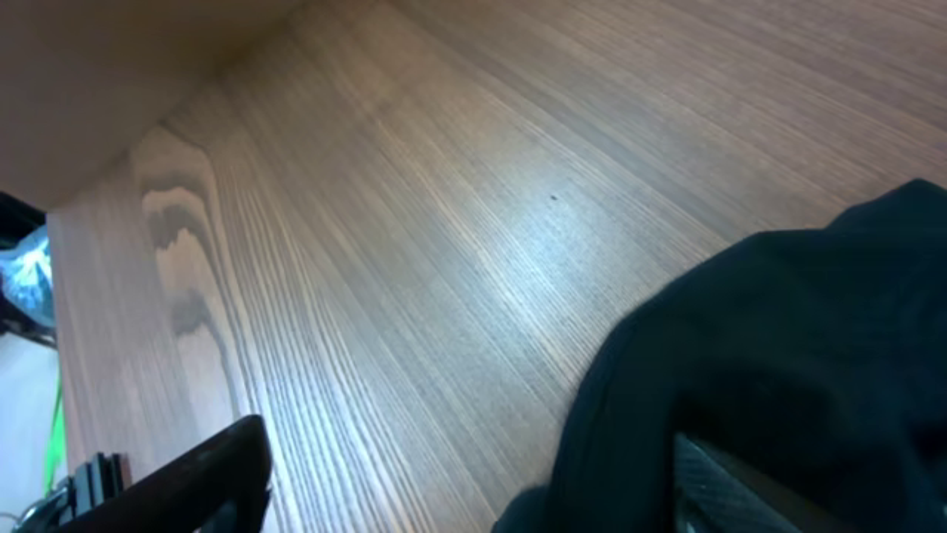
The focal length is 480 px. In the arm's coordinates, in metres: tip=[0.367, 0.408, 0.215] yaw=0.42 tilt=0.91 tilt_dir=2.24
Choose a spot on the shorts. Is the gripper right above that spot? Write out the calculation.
Shorts: at (801, 341)
Going straight down, the gripper lands at: (581, 475)
Offset right in the picture ≈ 0.128 m
Offset up in the picture ≈ 0.068 m
Picture right, in the arm's axes = (cos(yaw), sin(yaw)) = (cos(0.42), sin(0.42)) = (0.913, 0.408)
Picture up, in the arm's axes = (-sin(yaw), cos(yaw)) = (-0.408, 0.913)
Move = offset right × picture right + offset up × picture up = 0.128 × (0.913, 0.408) + 0.068 × (-0.408, 0.913) = (0.089, 0.114) m
Target = tip + move = (0.367, 0.408) + (0.089, 0.114) = (0.456, 0.522) m
Length of the move = √(0.089² + 0.114²) = 0.145 m
Lined up (within 0.02 m)? 0.145 ≥ 0.02, so no
